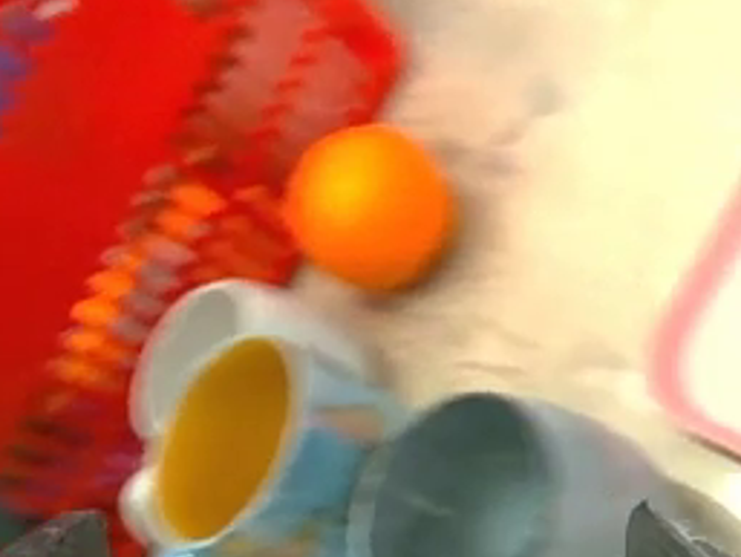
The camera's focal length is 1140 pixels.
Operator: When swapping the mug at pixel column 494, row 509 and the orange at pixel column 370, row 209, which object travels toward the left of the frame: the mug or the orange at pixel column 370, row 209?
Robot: The mug.
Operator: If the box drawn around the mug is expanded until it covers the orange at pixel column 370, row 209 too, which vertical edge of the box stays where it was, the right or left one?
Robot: Right.
